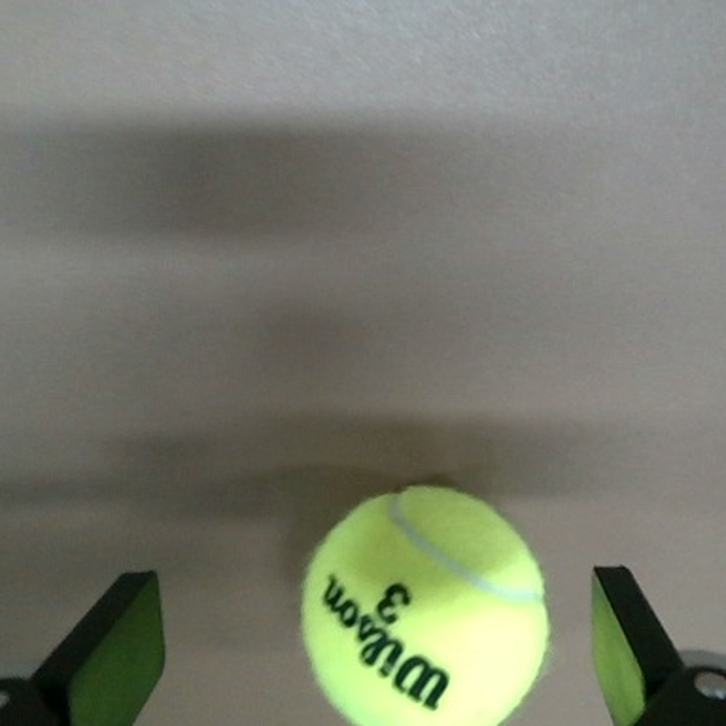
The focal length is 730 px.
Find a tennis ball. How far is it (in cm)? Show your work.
Location: (424, 619)
Edge pixels: (335, 529), (514, 708)
Span in the image = √((514 - 335)² + (708 - 529)²) = 253 px
Actual span ≈ 6.6 cm
Distance from the camera = focal length × actual span / span in the image = 730 × 6.6 / 253 = 19.0 cm
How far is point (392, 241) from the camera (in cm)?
20.7
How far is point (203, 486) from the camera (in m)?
0.224
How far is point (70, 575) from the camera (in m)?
0.228
